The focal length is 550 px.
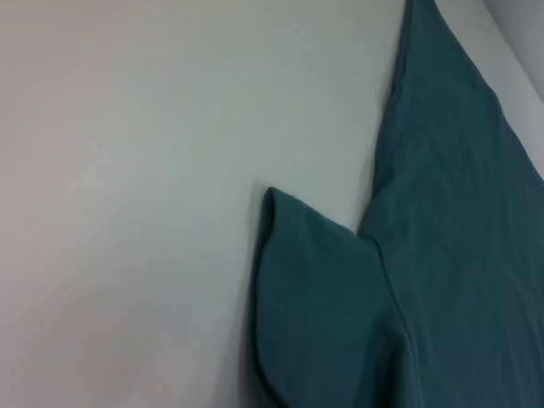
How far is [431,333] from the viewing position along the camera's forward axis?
328mm

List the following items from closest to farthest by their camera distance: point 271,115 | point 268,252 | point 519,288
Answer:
point 268,252 < point 271,115 < point 519,288

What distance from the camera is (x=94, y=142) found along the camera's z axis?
0.623ft

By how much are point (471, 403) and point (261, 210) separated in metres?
0.193

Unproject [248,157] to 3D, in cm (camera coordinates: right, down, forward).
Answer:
(-1.1, -2.2, 25.7)

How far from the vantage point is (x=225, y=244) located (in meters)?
0.223

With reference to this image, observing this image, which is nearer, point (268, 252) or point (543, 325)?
point (268, 252)

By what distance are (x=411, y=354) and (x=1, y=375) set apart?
0.203 m

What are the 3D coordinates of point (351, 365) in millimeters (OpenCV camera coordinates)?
(37, 75, 256)

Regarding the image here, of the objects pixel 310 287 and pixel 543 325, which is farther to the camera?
pixel 543 325

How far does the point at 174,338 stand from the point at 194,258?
1.27 inches

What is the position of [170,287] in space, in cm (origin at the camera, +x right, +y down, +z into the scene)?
(-3.5, 2.9, 19.3)

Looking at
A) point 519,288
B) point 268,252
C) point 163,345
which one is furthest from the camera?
point 519,288

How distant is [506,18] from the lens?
878 millimetres

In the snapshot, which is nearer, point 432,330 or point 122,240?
point 122,240

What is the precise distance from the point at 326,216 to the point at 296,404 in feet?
0.346

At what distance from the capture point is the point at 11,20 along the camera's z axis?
0.595ft

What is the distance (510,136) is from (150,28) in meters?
0.547

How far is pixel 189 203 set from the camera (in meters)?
0.215

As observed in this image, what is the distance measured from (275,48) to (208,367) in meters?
0.190

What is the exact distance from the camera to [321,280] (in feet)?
0.852

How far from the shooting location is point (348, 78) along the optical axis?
0.379 metres

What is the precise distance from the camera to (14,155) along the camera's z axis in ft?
0.542
